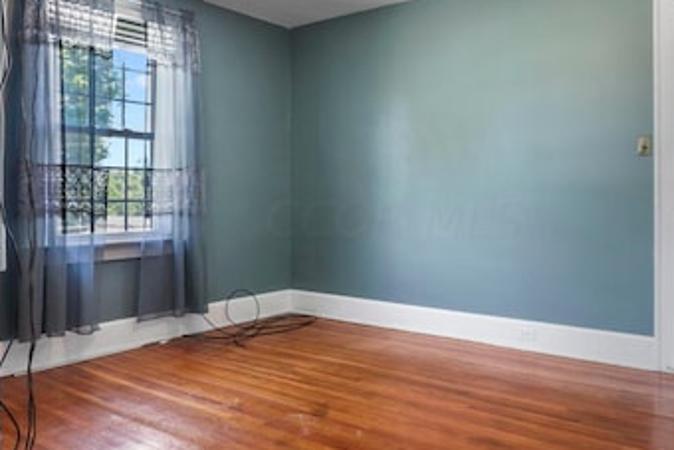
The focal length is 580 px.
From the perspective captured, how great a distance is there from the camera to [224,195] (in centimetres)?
463

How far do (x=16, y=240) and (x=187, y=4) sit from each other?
2039 mm

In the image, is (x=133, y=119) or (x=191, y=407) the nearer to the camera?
(x=191, y=407)

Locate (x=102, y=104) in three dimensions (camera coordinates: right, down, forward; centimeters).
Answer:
(-144, -76, 378)

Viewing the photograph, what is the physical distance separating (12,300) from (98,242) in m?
0.58

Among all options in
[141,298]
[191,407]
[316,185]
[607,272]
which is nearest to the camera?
[191,407]

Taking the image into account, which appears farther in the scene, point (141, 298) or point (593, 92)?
point (141, 298)

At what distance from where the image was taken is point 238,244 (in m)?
4.77

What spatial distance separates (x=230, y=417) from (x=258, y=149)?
8.61ft

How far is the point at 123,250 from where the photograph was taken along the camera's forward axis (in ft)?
13.1

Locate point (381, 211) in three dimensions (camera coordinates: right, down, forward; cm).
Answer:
(38, -11, 463)

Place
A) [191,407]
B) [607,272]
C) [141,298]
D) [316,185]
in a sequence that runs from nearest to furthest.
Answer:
[191,407], [607,272], [141,298], [316,185]

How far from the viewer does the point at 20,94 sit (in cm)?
335

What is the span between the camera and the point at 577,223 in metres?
3.57

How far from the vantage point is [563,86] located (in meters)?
3.60

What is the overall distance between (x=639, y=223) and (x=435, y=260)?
1481 mm

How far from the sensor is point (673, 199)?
319cm

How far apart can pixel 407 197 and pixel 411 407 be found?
2005 mm

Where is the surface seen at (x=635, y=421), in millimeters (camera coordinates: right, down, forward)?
(1360, 892, 2517)

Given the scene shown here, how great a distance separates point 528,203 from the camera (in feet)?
12.5

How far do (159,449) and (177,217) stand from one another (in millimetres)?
2040

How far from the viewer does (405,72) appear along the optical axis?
443 cm

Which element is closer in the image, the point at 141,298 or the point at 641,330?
the point at 641,330
